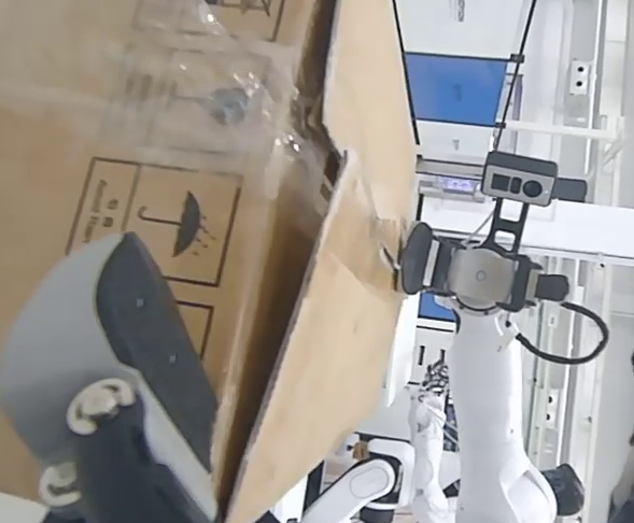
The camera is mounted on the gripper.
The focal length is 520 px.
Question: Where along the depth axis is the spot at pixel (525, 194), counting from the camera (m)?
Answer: 0.440

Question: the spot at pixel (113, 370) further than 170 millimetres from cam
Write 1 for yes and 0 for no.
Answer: 0

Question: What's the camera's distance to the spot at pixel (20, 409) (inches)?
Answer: 3.5

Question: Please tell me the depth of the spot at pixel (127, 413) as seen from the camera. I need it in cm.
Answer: 8.3

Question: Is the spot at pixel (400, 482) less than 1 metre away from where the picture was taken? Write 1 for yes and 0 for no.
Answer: 0

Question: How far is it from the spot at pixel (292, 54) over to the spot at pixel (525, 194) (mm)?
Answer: 340

